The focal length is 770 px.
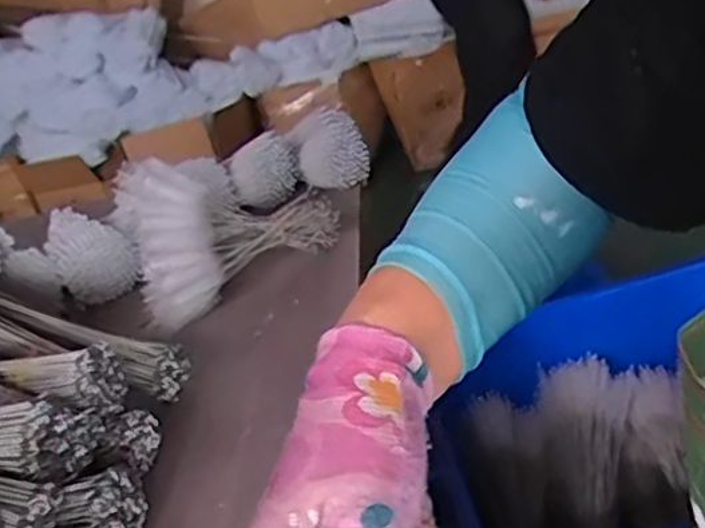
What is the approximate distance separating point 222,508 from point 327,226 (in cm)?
36.6

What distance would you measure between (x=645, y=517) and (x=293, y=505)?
0.68 meters

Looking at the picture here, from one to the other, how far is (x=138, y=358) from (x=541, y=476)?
19.30 inches

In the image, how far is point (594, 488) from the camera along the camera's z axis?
84.6 centimetres

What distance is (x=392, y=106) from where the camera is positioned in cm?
258.8

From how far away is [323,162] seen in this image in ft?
3.07

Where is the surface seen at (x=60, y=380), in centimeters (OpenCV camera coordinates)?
(-19.0, 7.6, 51.0)

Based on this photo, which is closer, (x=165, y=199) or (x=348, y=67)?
(x=165, y=199)

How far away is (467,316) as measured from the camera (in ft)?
1.10

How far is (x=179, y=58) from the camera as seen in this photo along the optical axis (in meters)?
2.48

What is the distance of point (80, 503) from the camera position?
0.45m

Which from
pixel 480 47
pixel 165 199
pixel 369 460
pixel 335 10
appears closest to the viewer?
pixel 369 460

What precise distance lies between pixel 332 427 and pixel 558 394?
67.0cm

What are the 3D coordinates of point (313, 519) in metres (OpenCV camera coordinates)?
(-0.013, 0.087, 0.261)

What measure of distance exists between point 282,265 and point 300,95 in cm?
184.6

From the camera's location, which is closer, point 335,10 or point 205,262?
point 205,262

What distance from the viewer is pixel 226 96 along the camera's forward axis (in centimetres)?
249.5

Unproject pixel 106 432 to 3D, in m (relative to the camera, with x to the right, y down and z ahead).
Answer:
(-0.161, 0.111, 0.510)

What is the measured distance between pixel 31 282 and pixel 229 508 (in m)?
0.42

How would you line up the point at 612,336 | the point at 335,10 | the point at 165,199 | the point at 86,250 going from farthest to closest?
the point at 335,10, the point at 612,336, the point at 86,250, the point at 165,199

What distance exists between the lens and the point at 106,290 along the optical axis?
833 mm

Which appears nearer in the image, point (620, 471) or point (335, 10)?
point (620, 471)

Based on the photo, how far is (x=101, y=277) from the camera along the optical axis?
83.2 cm
